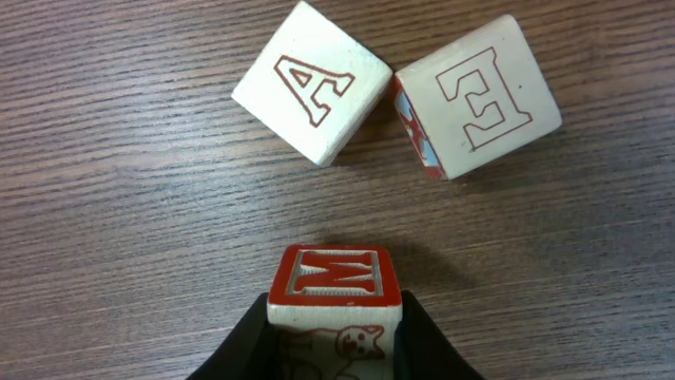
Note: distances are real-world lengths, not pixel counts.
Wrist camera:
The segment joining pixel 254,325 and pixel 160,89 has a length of 4 inches.
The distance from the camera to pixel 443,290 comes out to 5 inches.
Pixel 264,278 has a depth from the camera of 5 inches.
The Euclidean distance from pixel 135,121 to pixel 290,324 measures 4 inches.
